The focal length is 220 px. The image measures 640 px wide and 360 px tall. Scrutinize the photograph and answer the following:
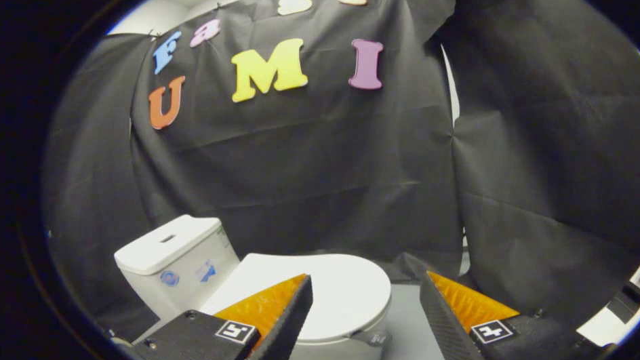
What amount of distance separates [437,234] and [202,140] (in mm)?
1424

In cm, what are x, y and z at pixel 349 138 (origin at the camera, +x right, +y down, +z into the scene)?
(13.5, -22.7, 102.1)

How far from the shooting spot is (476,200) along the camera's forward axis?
0.69m

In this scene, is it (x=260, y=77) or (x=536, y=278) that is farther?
(x=260, y=77)

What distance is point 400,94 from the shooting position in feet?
2.98

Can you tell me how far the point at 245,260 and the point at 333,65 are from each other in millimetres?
1023

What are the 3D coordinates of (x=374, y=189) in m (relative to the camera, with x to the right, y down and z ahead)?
(0.273, 0.054, 1.073)

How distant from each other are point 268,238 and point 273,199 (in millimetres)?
287

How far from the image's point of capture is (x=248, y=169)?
1124mm

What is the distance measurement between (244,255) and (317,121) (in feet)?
3.37

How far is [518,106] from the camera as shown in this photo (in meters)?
0.38

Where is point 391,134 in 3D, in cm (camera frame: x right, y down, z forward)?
(33.3, -25.4, 98.6)

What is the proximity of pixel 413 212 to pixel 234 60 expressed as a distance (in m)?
1.37

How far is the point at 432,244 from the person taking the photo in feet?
3.23

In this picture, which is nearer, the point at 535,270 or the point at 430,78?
the point at 535,270

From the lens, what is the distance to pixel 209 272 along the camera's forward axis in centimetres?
52.3

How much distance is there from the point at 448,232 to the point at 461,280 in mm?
306

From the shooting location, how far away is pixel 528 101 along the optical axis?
0.33 m

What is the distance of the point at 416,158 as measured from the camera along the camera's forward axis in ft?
3.11

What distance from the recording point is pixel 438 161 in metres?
0.88

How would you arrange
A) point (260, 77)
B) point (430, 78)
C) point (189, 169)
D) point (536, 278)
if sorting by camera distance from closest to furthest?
point (536, 278) < point (430, 78) < point (260, 77) < point (189, 169)

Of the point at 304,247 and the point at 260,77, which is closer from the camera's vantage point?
the point at 260,77

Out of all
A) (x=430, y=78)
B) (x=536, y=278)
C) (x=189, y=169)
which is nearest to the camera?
(x=536, y=278)
